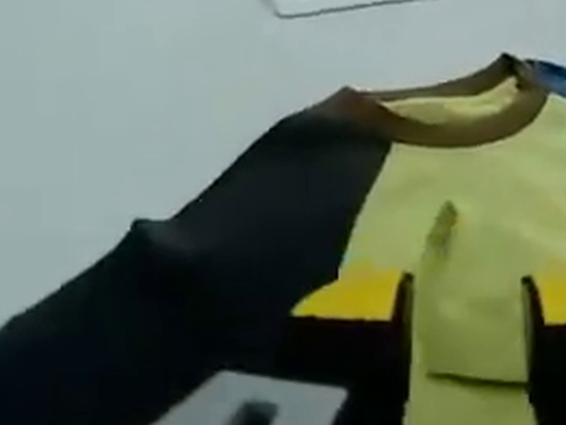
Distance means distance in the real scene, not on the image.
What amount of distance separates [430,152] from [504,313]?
0.324ft

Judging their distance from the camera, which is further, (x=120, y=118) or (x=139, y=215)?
(x=120, y=118)

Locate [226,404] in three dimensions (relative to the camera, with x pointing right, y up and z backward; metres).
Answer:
(-0.012, -0.032, -0.073)

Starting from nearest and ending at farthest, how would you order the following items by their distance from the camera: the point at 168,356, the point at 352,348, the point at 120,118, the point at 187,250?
the point at 352,348
the point at 168,356
the point at 187,250
the point at 120,118

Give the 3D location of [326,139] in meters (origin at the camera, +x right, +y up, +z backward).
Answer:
(0.022, 0.037, -0.230)

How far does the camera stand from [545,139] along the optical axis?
227 mm

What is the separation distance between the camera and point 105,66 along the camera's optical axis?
0.930ft

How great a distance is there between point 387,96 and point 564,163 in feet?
0.363

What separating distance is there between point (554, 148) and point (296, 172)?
14.5cm

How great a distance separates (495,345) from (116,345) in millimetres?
144

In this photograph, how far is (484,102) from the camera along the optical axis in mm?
249

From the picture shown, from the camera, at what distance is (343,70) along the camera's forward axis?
0.920 feet

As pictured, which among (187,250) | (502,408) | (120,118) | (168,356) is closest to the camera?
(502,408)

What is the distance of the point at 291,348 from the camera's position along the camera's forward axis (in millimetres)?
94

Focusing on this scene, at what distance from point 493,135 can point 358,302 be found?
17.3cm

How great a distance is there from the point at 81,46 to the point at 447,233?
0.900 feet

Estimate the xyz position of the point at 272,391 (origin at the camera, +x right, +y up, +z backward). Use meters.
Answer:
(-0.004, -0.031, -0.077)

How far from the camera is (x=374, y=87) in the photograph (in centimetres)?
26.9

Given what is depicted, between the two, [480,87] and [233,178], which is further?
[480,87]

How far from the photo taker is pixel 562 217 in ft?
0.639

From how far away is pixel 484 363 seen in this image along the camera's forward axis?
0.153 m

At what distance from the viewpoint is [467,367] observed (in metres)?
0.153

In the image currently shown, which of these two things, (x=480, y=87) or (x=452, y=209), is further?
(x=480, y=87)
